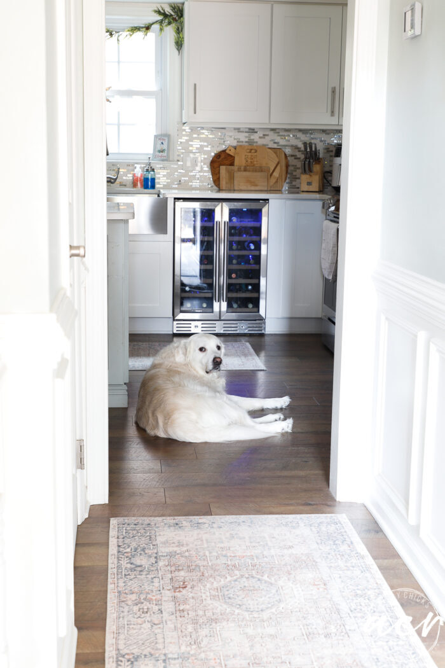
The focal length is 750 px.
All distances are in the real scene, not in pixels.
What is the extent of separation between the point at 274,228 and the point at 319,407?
209cm

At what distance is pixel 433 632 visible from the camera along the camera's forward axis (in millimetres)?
2051

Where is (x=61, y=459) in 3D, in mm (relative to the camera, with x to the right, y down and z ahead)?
(-335, 261, 1560)

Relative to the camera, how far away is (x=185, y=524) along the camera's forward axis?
2.67m

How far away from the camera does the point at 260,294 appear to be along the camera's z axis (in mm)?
5875

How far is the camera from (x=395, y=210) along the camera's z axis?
2.58 metres

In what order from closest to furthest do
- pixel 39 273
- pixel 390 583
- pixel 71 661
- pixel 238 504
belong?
pixel 39 273 → pixel 71 661 → pixel 390 583 → pixel 238 504

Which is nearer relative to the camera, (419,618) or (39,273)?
(39,273)

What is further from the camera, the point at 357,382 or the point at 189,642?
the point at 357,382

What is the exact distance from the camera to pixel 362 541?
2.58m

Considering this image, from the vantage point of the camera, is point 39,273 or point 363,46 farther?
point 363,46

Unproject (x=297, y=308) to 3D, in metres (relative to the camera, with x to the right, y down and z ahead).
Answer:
(0.60, -0.20, 5.95)

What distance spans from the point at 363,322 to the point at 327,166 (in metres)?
3.87

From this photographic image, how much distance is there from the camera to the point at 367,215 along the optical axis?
9.07 ft

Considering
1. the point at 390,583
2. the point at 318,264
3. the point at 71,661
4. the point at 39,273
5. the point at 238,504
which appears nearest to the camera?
the point at 39,273

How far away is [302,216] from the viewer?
579cm

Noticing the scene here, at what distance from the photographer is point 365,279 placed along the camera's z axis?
2811mm

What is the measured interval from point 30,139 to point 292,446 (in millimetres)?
2443

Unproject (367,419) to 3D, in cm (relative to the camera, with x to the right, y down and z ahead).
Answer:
(56, 33, 290)

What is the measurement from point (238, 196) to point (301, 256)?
69cm

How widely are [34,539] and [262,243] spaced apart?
4524 millimetres

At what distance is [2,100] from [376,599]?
66.8 inches

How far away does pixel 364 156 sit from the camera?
2.72 metres
